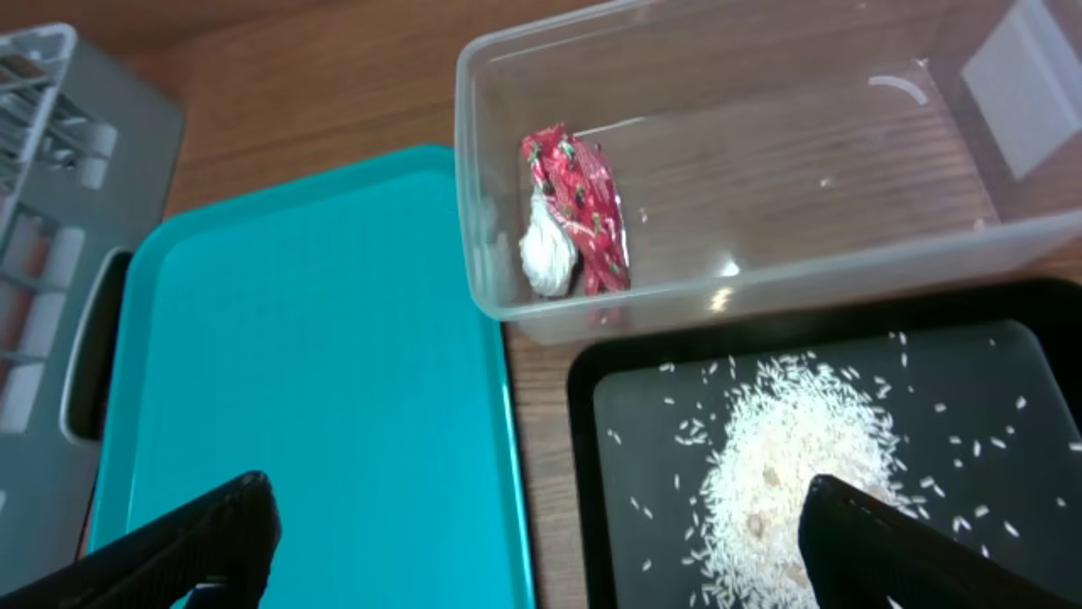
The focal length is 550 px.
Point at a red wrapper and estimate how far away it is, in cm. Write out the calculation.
Position in the image: (568, 163)
Endpoints: (556, 221), (616, 196)
Size in pixels = √((616 − 556)² + (221 − 196)²) = 65 px
Actual size ≈ 4.3 cm
Depth = focal length × actual size / size in pixels = 550 × 4.3 / 65 = 36.4 cm
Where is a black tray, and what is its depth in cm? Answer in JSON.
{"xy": [1023, 315], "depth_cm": 29.6}
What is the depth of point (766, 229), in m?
0.355
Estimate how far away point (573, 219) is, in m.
0.348
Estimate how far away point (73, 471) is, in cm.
38.7
